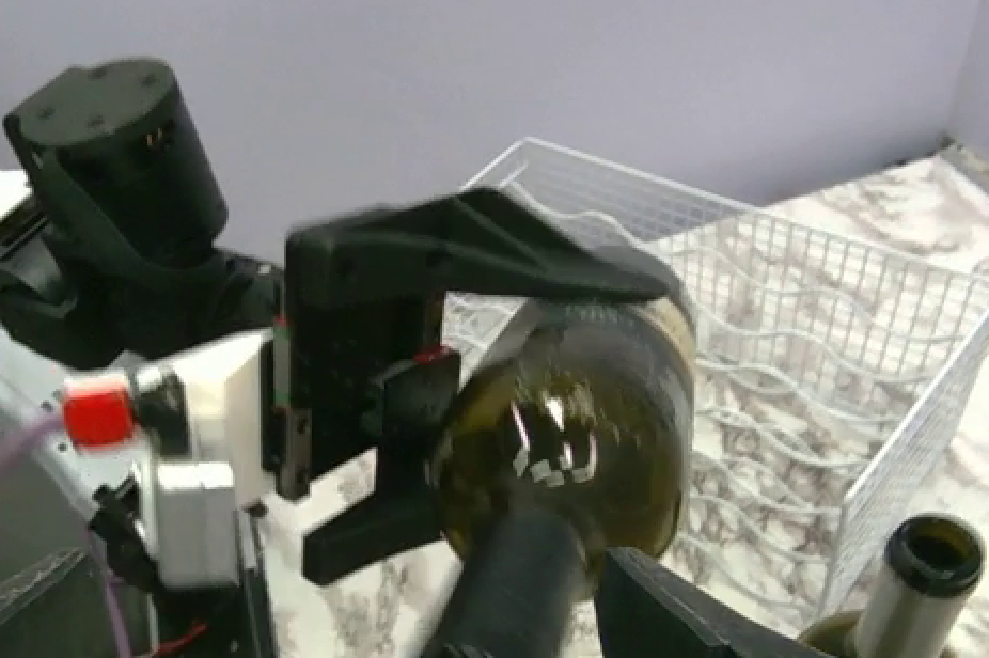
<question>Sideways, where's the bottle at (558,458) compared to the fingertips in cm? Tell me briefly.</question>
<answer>I'd say 4.9 centimeters to the right.</answer>
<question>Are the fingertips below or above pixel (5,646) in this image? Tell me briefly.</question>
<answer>The fingertips appear above pixel (5,646) in the image.</answer>
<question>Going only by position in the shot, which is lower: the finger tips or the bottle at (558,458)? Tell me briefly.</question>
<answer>The finger tips are lower in the shot.</answer>
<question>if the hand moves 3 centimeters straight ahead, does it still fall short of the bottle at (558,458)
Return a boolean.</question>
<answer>True</answer>
